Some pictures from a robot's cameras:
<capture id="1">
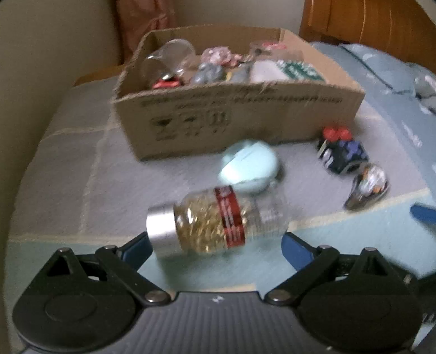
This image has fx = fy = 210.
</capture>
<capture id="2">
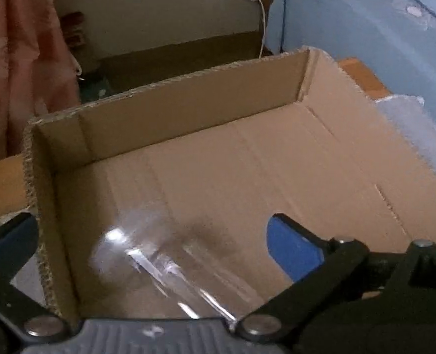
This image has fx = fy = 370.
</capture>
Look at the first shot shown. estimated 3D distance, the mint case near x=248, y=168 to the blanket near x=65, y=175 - 19.7 cm.
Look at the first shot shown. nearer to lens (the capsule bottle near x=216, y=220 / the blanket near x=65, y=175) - The capsule bottle.
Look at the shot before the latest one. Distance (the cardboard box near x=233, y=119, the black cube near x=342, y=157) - 11.5 cm.
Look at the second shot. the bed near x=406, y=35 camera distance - 69.0 cm.
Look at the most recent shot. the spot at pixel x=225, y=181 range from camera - 29.0 cm.
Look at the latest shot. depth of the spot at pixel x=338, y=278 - 8.0 cm.
